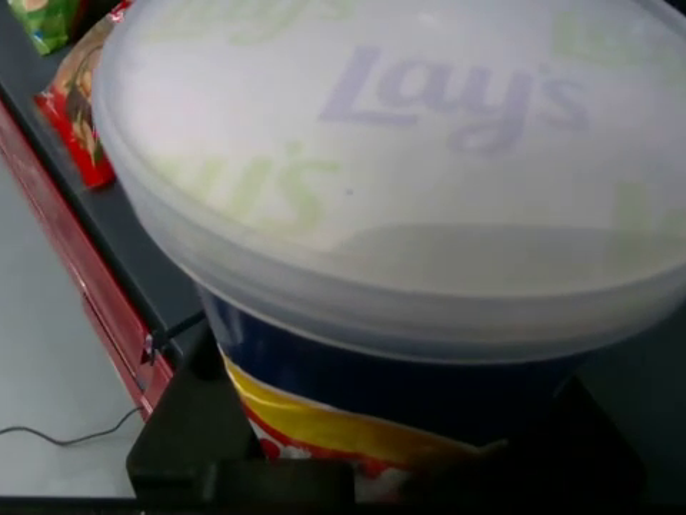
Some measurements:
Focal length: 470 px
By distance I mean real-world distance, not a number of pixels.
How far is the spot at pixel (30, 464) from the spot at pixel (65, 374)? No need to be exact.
approximately 23 centimeters
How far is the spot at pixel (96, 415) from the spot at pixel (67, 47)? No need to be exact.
approximately 93 centimeters
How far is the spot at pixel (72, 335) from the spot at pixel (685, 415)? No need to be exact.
approximately 140 centimeters
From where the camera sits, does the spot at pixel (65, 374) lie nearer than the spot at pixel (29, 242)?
yep
